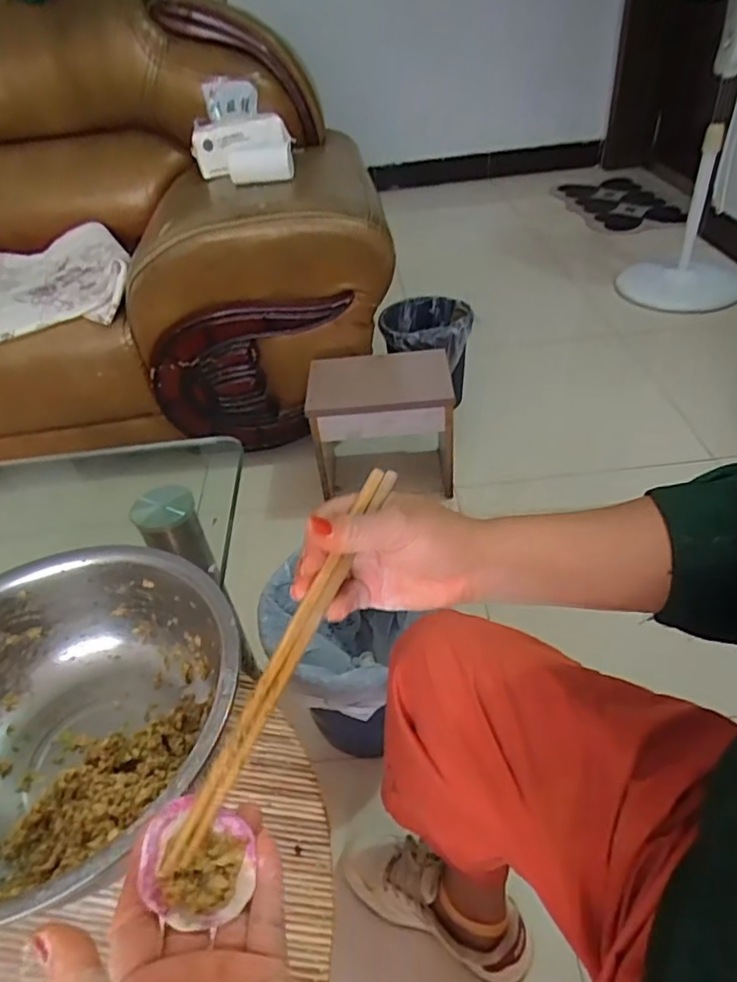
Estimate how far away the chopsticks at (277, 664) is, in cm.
33.5
